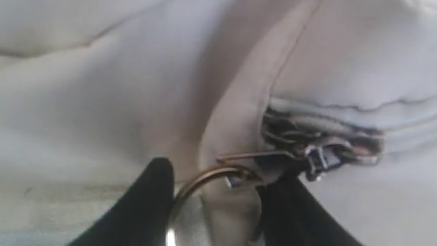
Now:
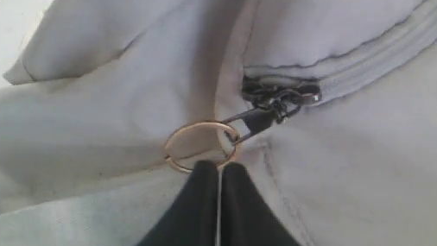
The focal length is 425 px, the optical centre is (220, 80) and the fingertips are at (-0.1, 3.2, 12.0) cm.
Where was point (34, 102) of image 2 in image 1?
out of view
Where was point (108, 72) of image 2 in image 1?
[66, 63]
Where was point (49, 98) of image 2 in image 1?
out of view
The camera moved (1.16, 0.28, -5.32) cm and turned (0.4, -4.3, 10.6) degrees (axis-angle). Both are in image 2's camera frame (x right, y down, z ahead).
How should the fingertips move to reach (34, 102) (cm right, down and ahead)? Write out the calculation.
In image 1: out of view, so can't triangulate
Estimated depth ≈ 16.5 cm
Right of the camera = (x − centre x) × depth / focal length = (34 − 220) × 16.5 / 425 = -7.2 cm
Down from the camera = (y − centre y) × depth / focal length = (102 − 80) × 16.5 / 425 = 0.9 cm
From the fingertips = (right, down, depth) − fingertips = (-7.2, 0.9, 16.5) − (-0.1, 3.2, 12.0) = (-7.1, -2.3, 4.5) cm
Between the fingers? no
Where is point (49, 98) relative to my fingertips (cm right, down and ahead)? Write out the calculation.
In image 1: out of view, so can't triangulate
Estimated depth ≈ 16.4 cm
Right of the camera = (x − centre x) × depth / focal length = (49 − 220) × 16.4 / 425 = -6.6 cm
Down from the camera = (y − centre y) × depth / focal length = (98 − 80) × 16.4 / 425 = 0.7 cm
From the fingertips = (right, down, depth) − fingertips = (-6.6, 0.7, 16.4) − (-0.1, 3.2, 12.0) = (-6.5, -2.5, 4.4) cm
Between the fingers? no
